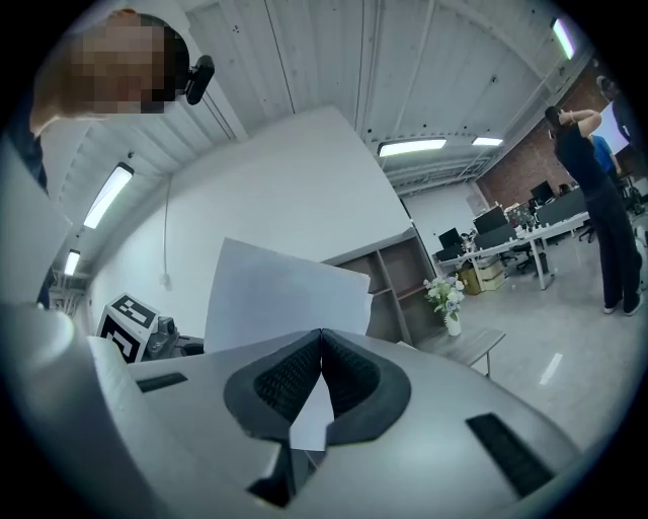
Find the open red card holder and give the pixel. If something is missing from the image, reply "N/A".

N/A

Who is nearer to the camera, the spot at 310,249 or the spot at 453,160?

The spot at 310,249.

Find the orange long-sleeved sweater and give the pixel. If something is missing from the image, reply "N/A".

N/A

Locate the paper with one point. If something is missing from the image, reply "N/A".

273,293

